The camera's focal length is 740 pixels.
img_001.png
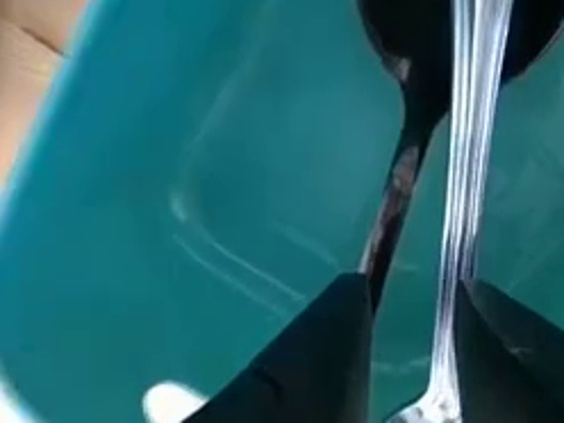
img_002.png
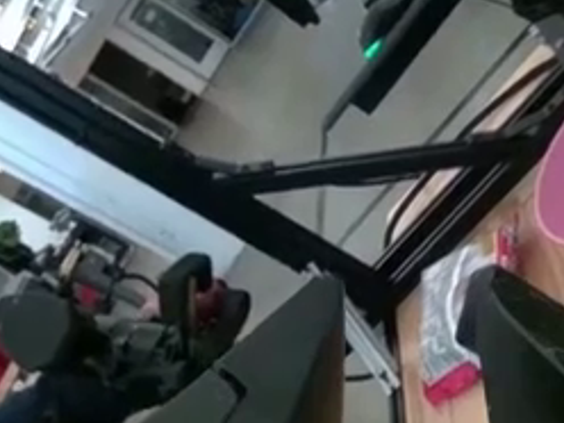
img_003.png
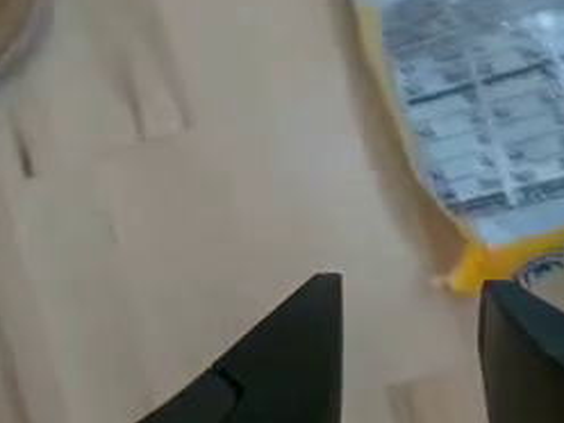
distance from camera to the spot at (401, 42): 14.3 cm.
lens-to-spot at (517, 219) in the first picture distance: 15.6 cm.
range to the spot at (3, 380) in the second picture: 335.5 cm.
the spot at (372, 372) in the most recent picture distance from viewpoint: 16.8 cm.
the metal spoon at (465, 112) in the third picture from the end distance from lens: 11.7 cm.
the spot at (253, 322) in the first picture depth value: 17.3 cm.
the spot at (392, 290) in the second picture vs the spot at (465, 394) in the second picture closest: The spot at (465, 394) in the second picture.
